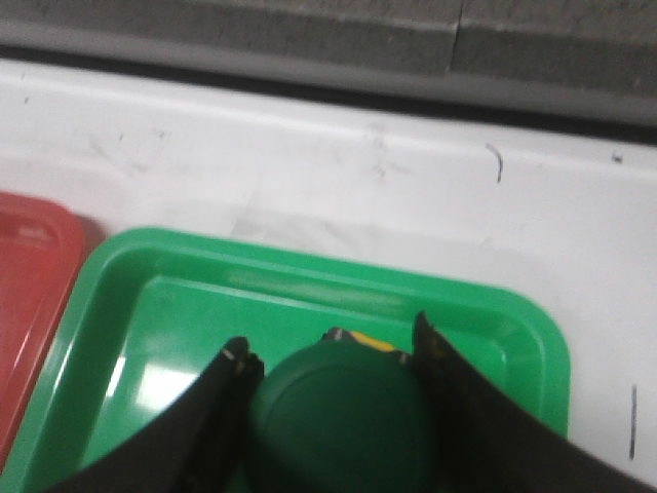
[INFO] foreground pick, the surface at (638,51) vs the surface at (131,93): The surface at (638,51).
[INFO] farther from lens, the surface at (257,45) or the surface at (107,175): The surface at (107,175).
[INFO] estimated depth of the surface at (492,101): 30.7 cm.
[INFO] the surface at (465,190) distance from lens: 30.6 cm.
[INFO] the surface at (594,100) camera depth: 28.4 cm.
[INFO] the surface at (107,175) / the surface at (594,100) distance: 29.8 cm.
